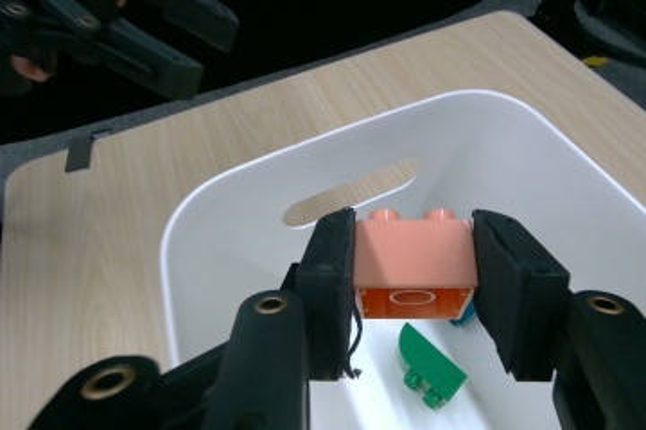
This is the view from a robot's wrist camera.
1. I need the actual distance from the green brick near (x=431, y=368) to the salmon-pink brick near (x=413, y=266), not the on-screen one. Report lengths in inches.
The distance is about 6.1 inches.
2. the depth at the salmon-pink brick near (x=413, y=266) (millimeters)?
Close to 96 millimeters.
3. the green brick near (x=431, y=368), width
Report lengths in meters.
Best guess: 0.043 meters.
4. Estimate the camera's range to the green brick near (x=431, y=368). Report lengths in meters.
Roughly 0.228 meters.
